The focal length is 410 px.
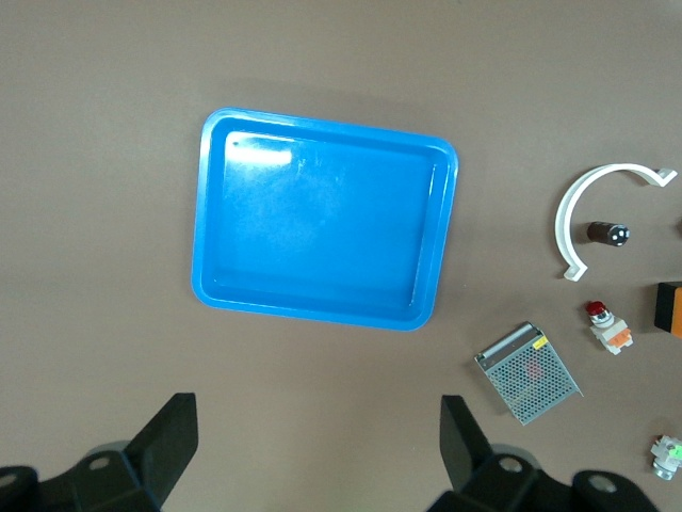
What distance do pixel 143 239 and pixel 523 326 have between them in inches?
22.28

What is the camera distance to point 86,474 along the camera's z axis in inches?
3.95

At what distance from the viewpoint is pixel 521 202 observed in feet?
1.92

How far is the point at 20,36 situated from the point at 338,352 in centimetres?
58.8

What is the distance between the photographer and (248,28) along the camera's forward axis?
0.53m

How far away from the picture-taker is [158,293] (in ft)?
1.93

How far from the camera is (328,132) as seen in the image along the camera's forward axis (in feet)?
1.73

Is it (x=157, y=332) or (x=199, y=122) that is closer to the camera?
(x=199, y=122)

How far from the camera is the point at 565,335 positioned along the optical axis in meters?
0.63

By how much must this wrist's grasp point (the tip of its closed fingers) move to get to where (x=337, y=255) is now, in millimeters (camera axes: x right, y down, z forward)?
(0, -70, 424)

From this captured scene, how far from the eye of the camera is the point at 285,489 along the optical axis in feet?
2.15

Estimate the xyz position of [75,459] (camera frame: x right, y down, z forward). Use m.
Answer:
(-0.416, 0.307, 0.633)

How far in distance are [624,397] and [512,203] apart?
0.37m

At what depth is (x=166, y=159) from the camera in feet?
1.82

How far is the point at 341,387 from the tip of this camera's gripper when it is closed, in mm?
481

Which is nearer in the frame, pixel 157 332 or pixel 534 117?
pixel 534 117

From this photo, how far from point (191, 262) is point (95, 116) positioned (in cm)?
22.8

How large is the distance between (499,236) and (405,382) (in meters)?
0.26

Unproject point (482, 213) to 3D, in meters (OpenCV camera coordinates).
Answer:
(0.196, -0.066, 0.586)

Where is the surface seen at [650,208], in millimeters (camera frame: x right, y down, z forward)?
(444, -76, 594)

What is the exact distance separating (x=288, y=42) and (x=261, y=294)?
340mm

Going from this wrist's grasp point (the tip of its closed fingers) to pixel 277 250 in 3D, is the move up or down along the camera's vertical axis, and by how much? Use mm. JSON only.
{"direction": "up", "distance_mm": 77}

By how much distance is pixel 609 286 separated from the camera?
614mm

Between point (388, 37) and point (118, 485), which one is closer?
point (118, 485)

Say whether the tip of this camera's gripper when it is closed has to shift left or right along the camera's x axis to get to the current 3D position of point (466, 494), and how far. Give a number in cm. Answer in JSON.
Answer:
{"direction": "right", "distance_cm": 3.6}
